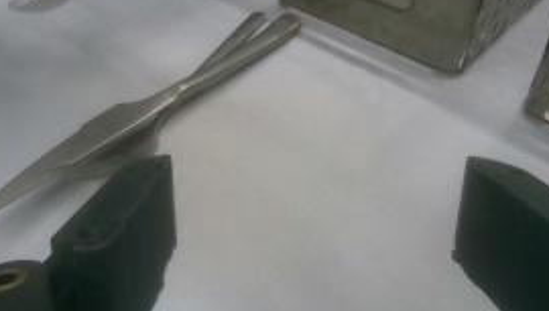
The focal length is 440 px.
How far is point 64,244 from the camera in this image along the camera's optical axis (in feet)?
0.217

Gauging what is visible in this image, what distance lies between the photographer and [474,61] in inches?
10.63

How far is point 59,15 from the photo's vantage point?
35.6 centimetres

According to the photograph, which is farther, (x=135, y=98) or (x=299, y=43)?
(x=299, y=43)

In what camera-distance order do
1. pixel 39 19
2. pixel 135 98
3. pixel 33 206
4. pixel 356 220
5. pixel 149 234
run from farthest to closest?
1. pixel 39 19
2. pixel 135 98
3. pixel 33 206
4. pixel 356 220
5. pixel 149 234

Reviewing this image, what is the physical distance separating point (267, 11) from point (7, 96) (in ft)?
0.622

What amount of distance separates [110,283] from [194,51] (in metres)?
0.257

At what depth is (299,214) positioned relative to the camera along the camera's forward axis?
0.210 meters

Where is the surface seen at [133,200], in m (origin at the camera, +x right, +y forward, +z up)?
(-0.025, 0.079, -0.008)

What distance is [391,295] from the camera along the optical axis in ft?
0.591

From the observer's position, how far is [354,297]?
18.1 centimetres

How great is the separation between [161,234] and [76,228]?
2.2 centimetres

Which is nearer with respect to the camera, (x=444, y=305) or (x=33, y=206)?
(x=444, y=305)

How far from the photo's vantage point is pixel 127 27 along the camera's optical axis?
0.335 meters

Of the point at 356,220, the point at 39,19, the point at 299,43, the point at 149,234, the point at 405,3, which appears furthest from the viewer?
the point at 39,19

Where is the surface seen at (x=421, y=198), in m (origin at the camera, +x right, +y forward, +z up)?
(0.070, 0.209, -0.020)

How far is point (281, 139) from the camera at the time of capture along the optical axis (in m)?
0.243

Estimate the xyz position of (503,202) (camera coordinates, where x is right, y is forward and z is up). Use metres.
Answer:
(0.045, 0.086, -0.009)

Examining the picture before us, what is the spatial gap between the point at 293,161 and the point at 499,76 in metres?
0.136

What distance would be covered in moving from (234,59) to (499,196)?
21.8cm

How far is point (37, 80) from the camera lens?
11.80 inches

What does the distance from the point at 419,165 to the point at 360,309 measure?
8.2 cm

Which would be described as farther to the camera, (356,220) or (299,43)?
(299,43)
